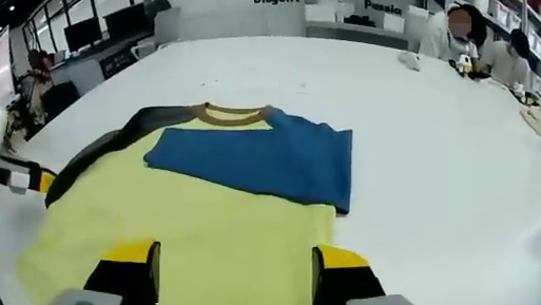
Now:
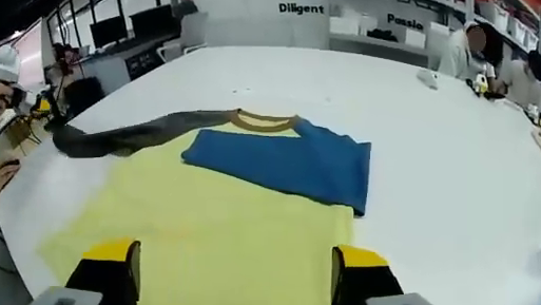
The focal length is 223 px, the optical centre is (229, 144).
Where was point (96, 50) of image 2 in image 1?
[71, 54]
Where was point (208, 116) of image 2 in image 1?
[173, 113]
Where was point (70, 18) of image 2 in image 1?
[45, 23]
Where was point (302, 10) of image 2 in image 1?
[276, 0]
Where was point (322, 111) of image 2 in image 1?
[296, 99]
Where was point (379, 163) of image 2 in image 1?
[361, 151]
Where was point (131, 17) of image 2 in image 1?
[105, 18]
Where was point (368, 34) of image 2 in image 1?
[345, 20]
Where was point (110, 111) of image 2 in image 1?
[80, 116]
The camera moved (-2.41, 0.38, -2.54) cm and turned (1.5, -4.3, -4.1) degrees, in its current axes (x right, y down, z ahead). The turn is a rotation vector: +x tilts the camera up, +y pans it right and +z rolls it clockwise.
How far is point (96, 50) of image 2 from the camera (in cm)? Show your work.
Match in image 1: (71, 54)
Lens distortion: too large to triangulate
Depth ≈ 232.0 cm
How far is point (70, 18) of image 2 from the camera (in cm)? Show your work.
Match in image 1: (45, 23)
Lens distortion: too large to triangulate
Depth ≈ 379.0 cm
